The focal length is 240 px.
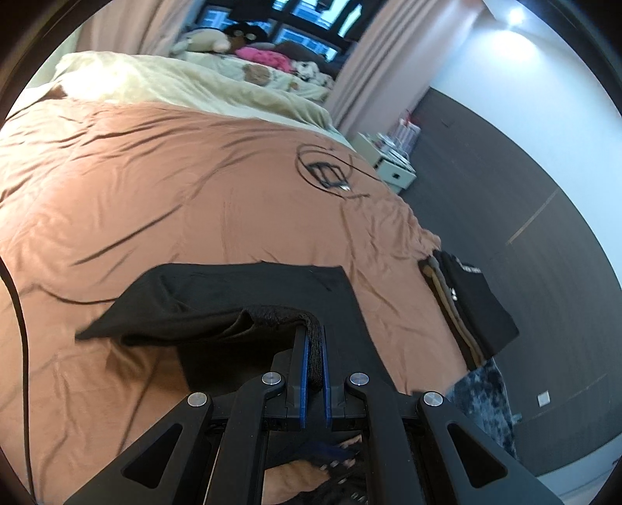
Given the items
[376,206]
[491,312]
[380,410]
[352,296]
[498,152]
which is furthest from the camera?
[498,152]

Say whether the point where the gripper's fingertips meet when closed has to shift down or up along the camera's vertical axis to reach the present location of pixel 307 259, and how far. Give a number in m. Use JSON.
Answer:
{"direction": "up", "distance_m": 0.053}

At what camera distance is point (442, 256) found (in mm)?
624

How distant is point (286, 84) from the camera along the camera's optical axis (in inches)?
46.08

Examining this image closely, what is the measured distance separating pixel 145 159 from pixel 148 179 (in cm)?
9.0

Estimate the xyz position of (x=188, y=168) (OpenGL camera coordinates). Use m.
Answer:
(-0.290, 0.236, -0.475)

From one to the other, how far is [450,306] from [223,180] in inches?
25.64

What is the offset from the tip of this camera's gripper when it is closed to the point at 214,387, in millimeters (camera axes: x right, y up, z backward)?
(-116, -106, -112)

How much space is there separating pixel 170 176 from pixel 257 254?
0.284 meters

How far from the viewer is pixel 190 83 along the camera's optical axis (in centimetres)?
65.9

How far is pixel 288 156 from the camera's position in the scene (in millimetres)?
691

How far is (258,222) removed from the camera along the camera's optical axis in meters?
0.470

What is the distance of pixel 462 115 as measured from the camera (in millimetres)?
1181

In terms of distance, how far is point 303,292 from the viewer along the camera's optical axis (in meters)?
0.400

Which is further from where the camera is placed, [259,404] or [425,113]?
[425,113]

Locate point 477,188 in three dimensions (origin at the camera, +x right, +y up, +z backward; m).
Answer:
(1.059, 0.510, -1.195)

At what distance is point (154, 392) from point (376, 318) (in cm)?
40.1

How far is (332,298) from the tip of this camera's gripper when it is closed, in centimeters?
29.2

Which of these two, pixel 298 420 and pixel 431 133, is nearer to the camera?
pixel 298 420

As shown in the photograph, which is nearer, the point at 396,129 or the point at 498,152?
the point at 498,152

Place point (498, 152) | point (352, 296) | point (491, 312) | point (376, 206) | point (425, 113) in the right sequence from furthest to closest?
point (425, 113)
point (498, 152)
point (376, 206)
point (491, 312)
point (352, 296)

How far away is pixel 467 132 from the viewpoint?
3.859 ft

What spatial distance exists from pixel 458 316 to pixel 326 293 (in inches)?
15.05

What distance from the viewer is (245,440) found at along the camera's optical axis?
0.050 m

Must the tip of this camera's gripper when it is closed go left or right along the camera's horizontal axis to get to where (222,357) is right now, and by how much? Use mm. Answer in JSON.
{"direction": "left", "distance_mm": 109}

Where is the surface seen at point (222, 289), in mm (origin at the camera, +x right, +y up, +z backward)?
(-129, -30, -332)

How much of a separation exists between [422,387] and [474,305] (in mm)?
295
